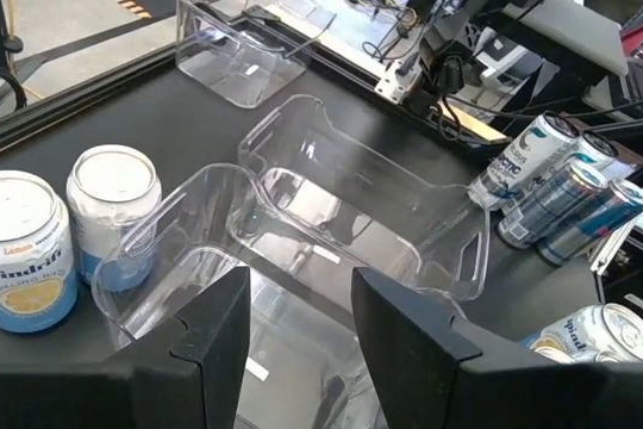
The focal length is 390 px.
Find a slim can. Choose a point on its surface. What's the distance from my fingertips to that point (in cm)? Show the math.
Where the fingertips would meet: pixel (308, 286), depth ≈ 11.0 cm
Slim can: pixel (619, 203), depth ≈ 49.1 cm
Forward = object depth - fingertip depth = 49.1 - 11.0 = 38.1 cm
Right of the fingertips ≈ 43.7 cm
Down from the fingertips ≈ -3.9 cm
Distance = sqrt(forward^2 + right^2 + down^2) = sqrt(38.1^2 + 43.7^2 + (-3.9)^2) = 58.1 cm
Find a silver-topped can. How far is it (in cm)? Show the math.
Location: (604, 328)
Edges: (586, 351), (590, 307)
Size in the image = sqrt((590 - 586)^2 + (351 - 307)^2) = 44 px
Real size ≈ 4.0 cm
Distance from the camera = focal length * real size / size in the image = 390 * 4.0 / 44 = 35.5 cm
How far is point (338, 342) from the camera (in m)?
0.38
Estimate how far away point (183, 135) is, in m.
0.50
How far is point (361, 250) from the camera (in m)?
0.47
